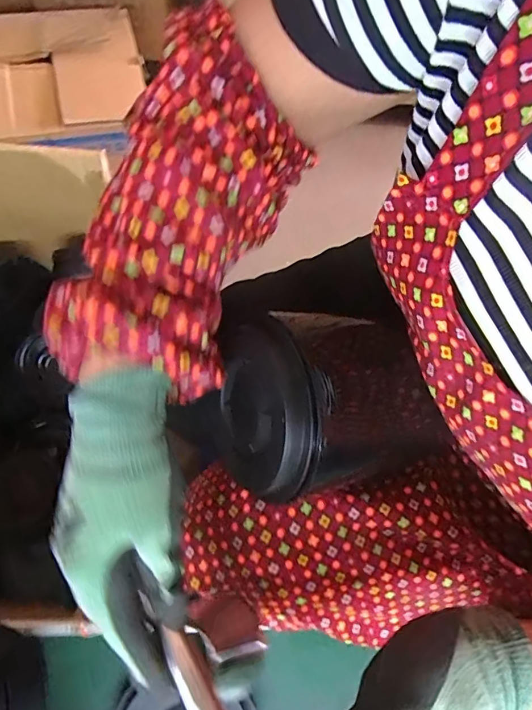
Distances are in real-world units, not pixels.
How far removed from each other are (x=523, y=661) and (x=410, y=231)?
23.0 cm

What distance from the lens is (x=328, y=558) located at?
0.314 metres

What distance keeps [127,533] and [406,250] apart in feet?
0.726

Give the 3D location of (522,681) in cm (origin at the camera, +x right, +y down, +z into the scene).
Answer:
(12.3, 15.8, 20.9)

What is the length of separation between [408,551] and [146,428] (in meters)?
0.221

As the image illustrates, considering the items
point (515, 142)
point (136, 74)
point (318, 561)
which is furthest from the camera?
point (136, 74)

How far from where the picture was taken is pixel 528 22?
18.8 cm

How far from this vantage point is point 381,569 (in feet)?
1.050

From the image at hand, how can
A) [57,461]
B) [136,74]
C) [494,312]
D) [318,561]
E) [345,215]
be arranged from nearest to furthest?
[494,312]
[318,561]
[345,215]
[57,461]
[136,74]

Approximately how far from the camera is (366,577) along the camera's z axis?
319 mm

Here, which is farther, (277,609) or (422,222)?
(277,609)

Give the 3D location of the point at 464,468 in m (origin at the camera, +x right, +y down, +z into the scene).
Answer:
(0.157, 0.091, 0.353)

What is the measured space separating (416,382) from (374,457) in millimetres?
57

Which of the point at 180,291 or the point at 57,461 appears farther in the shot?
the point at 57,461

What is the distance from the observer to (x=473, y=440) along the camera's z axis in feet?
0.855

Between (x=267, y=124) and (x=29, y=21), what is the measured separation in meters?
1.474

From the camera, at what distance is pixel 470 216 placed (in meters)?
0.227

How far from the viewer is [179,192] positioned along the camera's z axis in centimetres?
24.1

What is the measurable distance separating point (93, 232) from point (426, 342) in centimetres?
21.1

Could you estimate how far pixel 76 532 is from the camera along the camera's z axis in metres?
0.217

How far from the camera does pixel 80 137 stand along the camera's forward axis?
1155 millimetres

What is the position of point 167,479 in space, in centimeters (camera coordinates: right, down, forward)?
(-5.4, 6.8, 23.0)

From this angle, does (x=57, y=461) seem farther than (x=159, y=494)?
Yes
